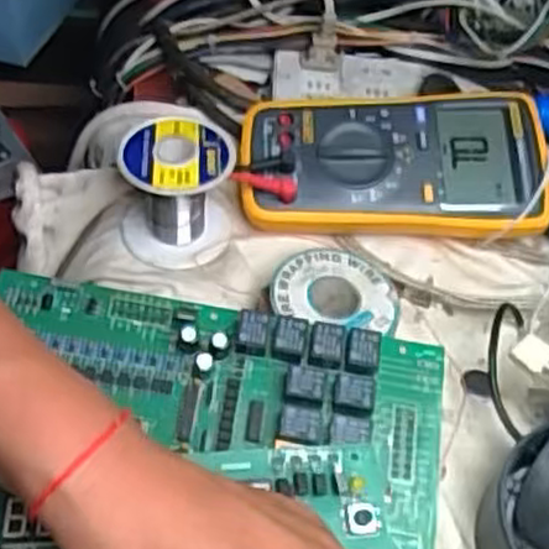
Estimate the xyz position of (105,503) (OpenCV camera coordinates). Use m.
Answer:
(-0.055, 0.073, 0.279)

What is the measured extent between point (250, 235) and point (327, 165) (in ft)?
0.205

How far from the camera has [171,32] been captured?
615mm

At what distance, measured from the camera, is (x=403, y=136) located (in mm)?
519

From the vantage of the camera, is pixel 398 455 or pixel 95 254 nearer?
pixel 398 455

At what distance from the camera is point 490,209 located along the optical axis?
1.675 feet

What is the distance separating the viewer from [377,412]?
42.3cm

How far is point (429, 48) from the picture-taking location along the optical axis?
62.3cm

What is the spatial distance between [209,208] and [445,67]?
0.220 metres

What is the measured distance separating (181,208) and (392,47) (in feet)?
0.773

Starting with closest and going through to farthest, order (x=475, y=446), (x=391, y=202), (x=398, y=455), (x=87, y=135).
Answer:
(x=398, y=455) < (x=475, y=446) < (x=391, y=202) < (x=87, y=135)

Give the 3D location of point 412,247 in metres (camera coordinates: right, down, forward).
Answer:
(0.082, -0.017, 0.532)

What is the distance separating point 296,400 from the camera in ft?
1.335

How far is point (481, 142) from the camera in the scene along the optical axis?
1.717 ft

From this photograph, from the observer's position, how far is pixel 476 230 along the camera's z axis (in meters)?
0.511

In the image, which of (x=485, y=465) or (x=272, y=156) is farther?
(x=272, y=156)

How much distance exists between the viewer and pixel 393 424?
0.422 meters

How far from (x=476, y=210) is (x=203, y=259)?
6.33 inches

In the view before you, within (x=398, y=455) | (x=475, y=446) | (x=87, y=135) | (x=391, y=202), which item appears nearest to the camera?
(x=398, y=455)

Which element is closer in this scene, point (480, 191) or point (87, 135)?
point (480, 191)

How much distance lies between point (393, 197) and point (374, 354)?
0.122 m

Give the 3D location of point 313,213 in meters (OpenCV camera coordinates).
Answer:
(0.022, -0.036, 0.504)

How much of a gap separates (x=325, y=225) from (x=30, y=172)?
182mm
